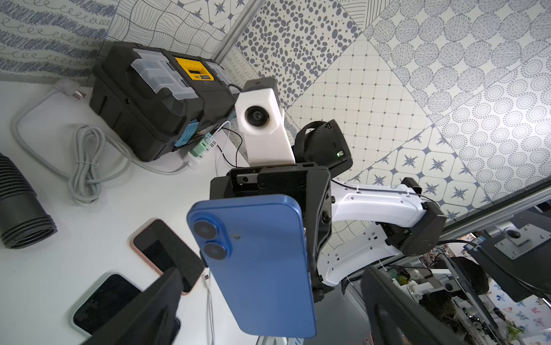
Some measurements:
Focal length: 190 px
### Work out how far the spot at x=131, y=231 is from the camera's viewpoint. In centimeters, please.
37.9 centimetres

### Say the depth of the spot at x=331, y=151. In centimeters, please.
25.9 centimetres

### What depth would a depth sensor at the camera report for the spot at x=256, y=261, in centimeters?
12.9 centimetres

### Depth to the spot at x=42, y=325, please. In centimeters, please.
24.9 centimetres

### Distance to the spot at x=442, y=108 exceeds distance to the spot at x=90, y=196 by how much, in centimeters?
26.8 centimetres

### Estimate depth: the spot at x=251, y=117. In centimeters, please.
16.8 centimetres

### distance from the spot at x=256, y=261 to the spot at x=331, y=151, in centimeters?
17.7 centimetres

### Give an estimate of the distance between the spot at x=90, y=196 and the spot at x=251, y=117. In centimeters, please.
35.9 centimetres

